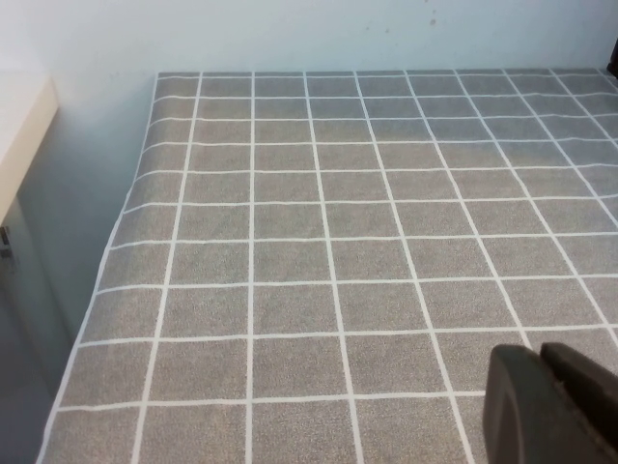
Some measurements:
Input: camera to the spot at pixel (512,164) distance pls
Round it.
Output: 45 cm
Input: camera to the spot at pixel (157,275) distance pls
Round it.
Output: 35 cm
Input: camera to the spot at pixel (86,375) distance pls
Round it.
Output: 30 cm
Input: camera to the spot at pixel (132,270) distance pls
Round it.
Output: 35 cm
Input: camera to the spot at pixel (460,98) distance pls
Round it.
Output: 54 cm
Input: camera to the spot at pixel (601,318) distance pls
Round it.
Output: 34 cm
